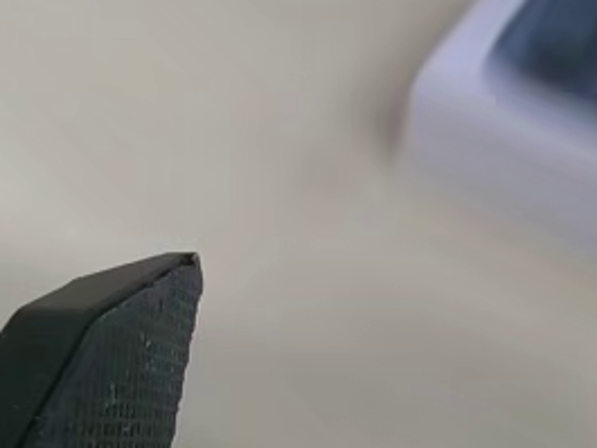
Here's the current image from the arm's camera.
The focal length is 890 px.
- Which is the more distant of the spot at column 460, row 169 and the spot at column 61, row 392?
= spot at column 460, row 169
